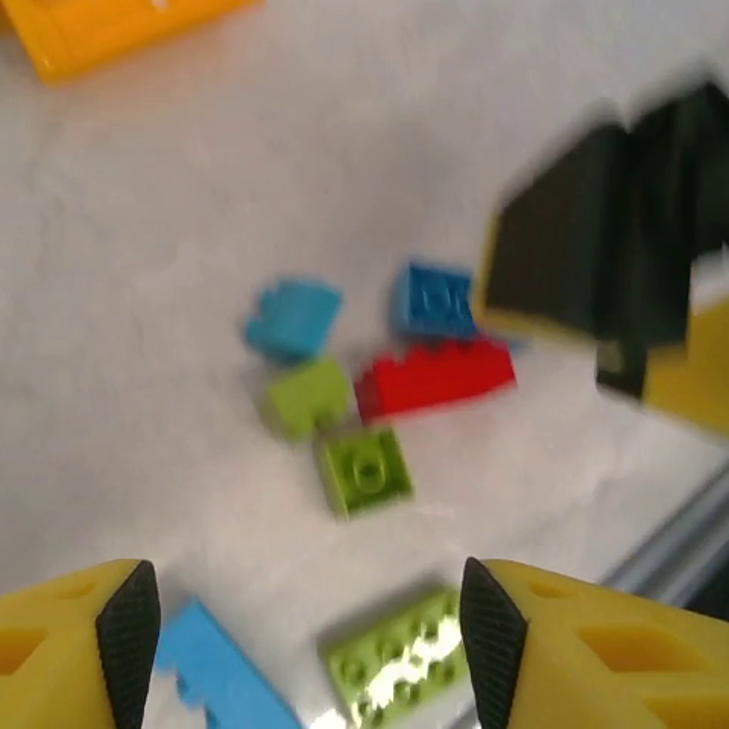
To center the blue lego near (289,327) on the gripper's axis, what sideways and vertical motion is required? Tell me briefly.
It's 0.01 metres to the left and 0.02 metres down.
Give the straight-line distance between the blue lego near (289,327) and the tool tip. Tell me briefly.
0.16 metres away.
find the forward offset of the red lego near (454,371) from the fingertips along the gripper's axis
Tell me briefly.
About 0.16 metres along the axis.
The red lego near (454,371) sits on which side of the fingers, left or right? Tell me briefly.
Right, that's it.
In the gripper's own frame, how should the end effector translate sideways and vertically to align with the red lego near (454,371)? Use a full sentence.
The gripper should go 0.06 metres to the right and 0.04 metres down.
